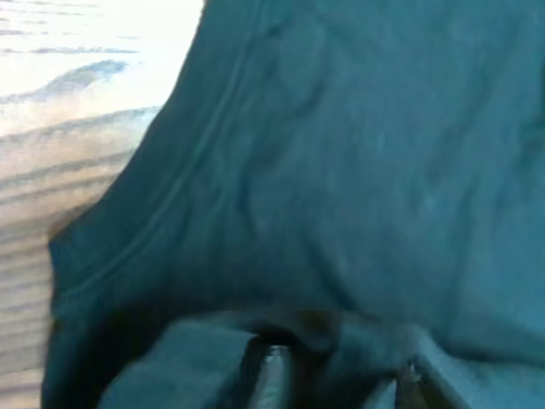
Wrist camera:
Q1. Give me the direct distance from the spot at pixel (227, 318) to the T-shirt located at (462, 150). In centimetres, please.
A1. 13.7cm

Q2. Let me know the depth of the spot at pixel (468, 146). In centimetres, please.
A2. 23.5cm

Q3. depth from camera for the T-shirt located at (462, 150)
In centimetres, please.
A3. 23.5cm

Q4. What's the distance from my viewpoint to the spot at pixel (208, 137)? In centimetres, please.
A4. 20.8cm

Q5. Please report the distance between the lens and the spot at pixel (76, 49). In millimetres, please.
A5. 198mm

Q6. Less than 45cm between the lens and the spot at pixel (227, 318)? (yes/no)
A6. yes

